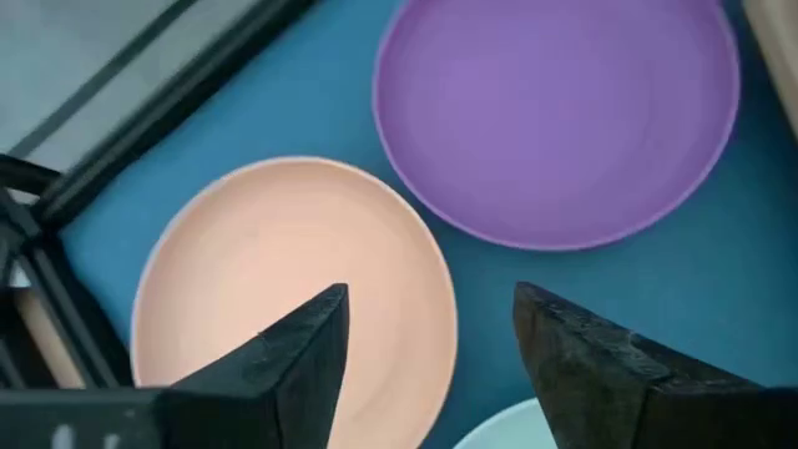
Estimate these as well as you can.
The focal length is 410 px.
1. How much do the fingers need to go left or right to get in line with the pink plate @ <288, 275>? Use a full sentence.
The side offset from the fingertips to the pink plate @ <288, 275> works out to 0.083 m to the left.
2. How much do the fingers need to go left or right to get in line with the purple plate @ <561, 114>? Use a full sentence.
The side offset from the fingertips to the purple plate @ <561, 114> works out to 0.083 m to the right.
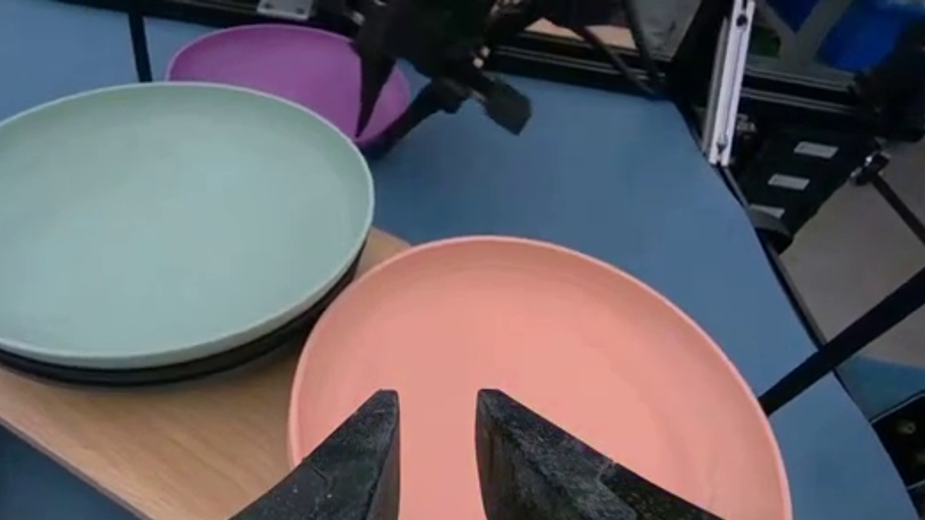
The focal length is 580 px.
3. How much do the fingers need to go left or right to get in line with the black plate @ <154, 375>? Use a full sentence.
The side offset from the fingertips to the black plate @ <154, 375> works out to 0.093 m to the left.
